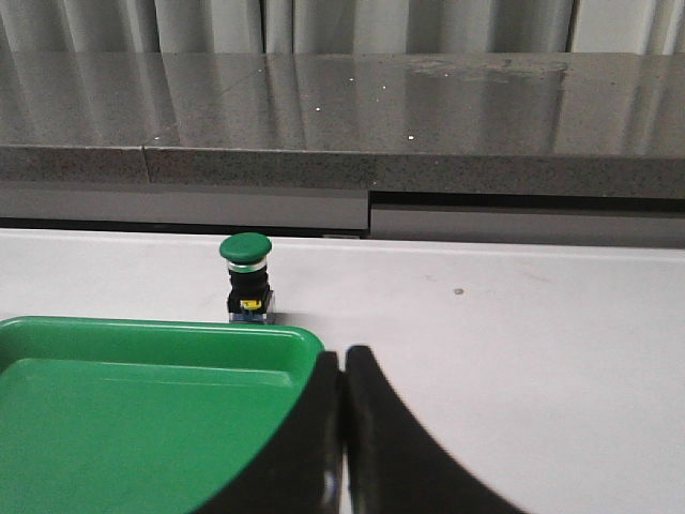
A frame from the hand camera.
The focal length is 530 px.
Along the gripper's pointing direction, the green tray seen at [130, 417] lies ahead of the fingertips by 7 inches.
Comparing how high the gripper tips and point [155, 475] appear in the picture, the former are higher.
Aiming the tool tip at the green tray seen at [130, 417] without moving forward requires 5 inches left and 6 inches down.
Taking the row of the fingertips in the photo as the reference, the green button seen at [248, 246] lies above it.
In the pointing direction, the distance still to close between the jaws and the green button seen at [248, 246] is 10 inches.
